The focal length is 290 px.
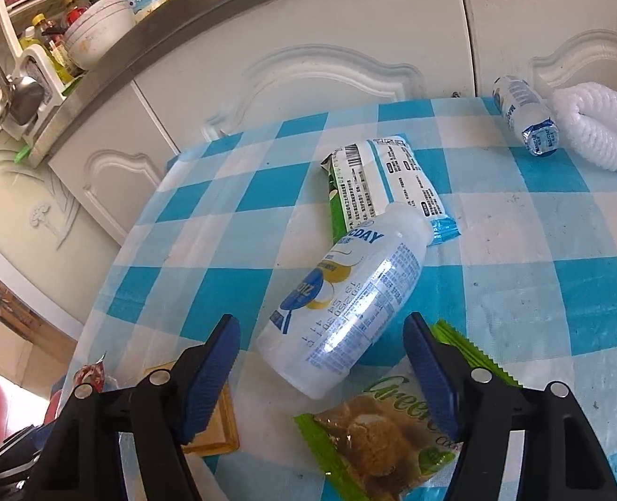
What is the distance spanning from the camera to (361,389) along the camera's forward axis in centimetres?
12.0

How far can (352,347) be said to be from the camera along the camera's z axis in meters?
0.108

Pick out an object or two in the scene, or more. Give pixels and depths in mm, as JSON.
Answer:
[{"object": "green biscuit wrapper", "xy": [380, 446], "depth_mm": 84}]

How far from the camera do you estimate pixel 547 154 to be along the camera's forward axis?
15.1 cm

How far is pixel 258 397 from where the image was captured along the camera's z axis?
0.436 feet

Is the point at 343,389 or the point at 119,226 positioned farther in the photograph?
the point at 119,226

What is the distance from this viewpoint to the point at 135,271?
0.241m

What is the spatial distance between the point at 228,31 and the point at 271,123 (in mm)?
131

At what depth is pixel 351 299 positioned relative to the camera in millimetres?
110

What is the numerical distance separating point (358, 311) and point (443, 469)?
0.080 metres

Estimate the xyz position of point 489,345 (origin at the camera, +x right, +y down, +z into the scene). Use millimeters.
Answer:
(83, 45, 109)

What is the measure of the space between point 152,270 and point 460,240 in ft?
0.787

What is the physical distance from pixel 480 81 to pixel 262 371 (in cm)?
33.8

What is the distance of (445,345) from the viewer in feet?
0.279

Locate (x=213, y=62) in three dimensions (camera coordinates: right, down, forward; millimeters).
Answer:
(-114, -218, 273)

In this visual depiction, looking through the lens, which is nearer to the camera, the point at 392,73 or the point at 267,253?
the point at 267,253

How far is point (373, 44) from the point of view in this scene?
0.770 ft

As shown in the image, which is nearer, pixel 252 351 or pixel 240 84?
pixel 252 351
